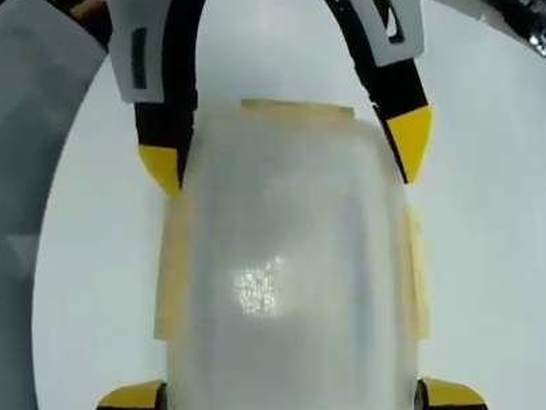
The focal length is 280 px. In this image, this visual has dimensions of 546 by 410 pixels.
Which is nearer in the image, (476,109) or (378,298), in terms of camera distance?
(378,298)

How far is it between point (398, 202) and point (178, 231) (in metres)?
0.133

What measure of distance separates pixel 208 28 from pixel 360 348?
36.0cm

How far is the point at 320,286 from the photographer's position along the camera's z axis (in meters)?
0.144

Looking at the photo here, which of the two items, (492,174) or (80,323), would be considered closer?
(80,323)

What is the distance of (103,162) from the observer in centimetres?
21.5

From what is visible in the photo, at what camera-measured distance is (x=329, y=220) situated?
0.161 meters

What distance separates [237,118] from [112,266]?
13.4 cm

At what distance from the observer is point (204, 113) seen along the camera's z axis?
236 mm

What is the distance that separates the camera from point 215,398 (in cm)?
11.6

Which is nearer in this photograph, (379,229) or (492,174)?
(379,229)

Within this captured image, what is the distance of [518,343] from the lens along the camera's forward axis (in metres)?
0.164

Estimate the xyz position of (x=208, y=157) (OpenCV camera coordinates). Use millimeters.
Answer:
(-38, -29, 167)

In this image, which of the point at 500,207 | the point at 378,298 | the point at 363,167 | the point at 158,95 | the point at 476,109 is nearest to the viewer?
the point at 158,95

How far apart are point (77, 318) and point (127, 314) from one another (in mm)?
45

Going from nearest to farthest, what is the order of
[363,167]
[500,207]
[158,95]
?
[158,95] → [363,167] → [500,207]

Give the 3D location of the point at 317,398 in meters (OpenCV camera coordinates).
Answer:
(0.021, 0.093, 0.114)

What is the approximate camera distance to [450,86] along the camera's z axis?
286 millimetres

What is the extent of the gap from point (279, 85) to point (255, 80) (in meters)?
0.024

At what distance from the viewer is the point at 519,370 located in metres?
0.152

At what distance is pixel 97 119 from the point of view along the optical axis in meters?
0.236

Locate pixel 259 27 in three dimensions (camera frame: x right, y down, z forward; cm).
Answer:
(-1.9, -21.7, 30.1)

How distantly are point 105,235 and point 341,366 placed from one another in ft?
0.600
